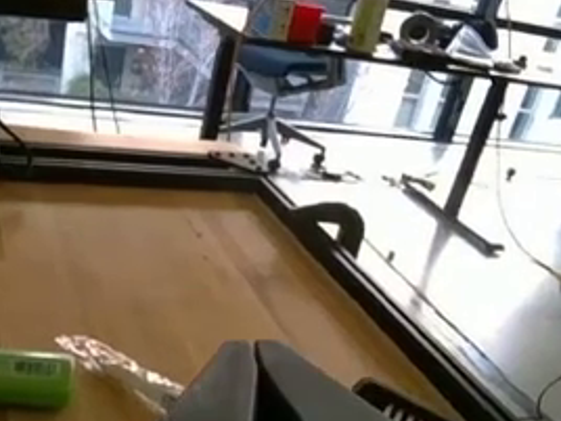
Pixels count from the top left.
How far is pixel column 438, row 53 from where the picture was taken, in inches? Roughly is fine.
113 in.
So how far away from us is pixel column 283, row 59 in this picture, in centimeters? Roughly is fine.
339 cm.
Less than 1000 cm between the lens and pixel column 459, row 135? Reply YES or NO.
YES.
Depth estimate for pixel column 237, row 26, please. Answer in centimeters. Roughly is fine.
258 cm.
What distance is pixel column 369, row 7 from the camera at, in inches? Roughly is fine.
102 in.
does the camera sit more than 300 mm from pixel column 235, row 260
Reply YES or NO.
YES.
